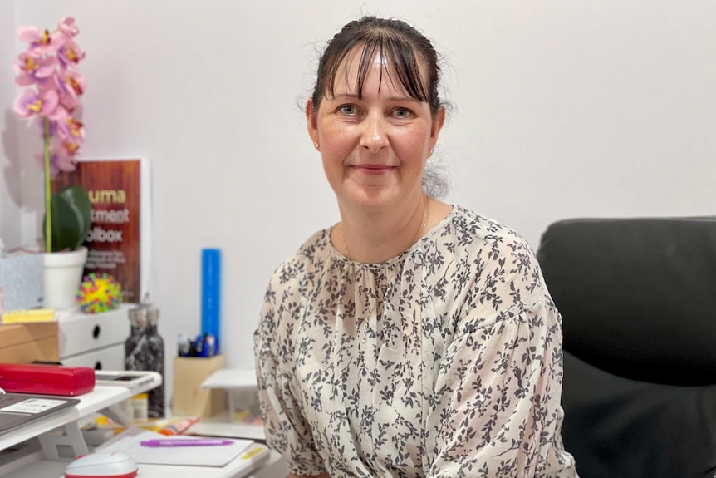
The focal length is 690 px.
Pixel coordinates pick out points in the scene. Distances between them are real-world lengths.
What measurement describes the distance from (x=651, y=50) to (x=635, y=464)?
85 centimetres

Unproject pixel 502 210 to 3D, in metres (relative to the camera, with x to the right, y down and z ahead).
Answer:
(0.33, -0.07, 1.60)

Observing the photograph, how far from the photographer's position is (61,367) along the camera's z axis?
51.2 inches

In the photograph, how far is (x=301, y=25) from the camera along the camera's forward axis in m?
1.72

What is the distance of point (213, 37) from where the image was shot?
5.88 feet

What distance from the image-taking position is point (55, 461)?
139 cm

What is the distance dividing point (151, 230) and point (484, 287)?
3.67 feet

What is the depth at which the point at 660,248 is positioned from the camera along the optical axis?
3.96 feet

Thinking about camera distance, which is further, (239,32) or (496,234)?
(239,32)

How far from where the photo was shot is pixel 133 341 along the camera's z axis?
174cm

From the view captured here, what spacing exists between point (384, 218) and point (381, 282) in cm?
12

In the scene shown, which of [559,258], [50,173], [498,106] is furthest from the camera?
[50,173]

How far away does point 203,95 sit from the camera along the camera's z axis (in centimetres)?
182

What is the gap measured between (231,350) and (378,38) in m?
1.02

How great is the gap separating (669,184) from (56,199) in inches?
61.3

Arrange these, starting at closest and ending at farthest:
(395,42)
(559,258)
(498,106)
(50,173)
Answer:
1. (395,42)
2. (559,258)
3. (498,106)
4. (50,173)

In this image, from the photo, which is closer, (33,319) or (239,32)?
(33,319)

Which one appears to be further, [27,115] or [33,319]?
[27,115]

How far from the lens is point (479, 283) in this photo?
108 cm

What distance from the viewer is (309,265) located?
1295mm

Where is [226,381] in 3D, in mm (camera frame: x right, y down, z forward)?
(-312, 336, 1636)

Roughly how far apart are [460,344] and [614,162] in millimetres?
697

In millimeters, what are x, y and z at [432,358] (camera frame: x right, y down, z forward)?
(119, 191, 1105)
